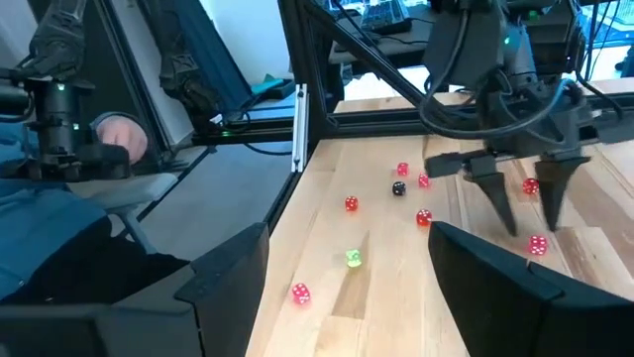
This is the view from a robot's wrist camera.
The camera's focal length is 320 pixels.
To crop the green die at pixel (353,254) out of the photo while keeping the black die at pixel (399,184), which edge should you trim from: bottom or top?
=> bottom
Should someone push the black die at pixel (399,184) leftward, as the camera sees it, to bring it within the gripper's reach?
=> yes
